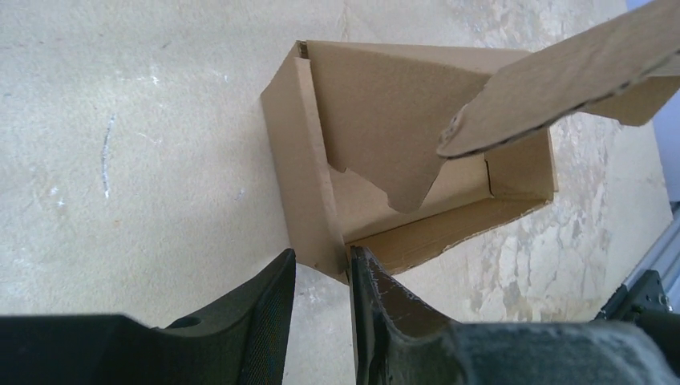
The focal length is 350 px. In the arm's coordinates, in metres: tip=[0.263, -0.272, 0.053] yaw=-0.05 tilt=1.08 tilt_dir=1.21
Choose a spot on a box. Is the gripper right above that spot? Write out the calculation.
Box: pixel (362, 100)
Going straight down, the gripper lands at: (326, 252)
Offset right in the image ≈ -0.004 m
Offset up in the image ≈ 0.056 m
Image right, in the arm's axes = (cos(yaw), sin(yaw)) = (cos(-0.05), sin(-0.05)) = (0.999, -0.050)
Image up, in the arm's axes = (-sin(yaw), cos(yaw)) = (0.050, 0.999)
Move = offset right × image right + offset up × image up = -0.004 × (0.999, -0.050) + 0.056 × (0.050, 0.999) = (-0.001, 0.056) m
Target = tip + move = (0.263, -0.272) + (-0.001, 0.056) = (0.262, -0.216) m
Length of the move = √((-0.001)² + 0.056²) = 0.056 m
Lined up (within 0.02 m)? 0.056 ≥ 0.02, so no
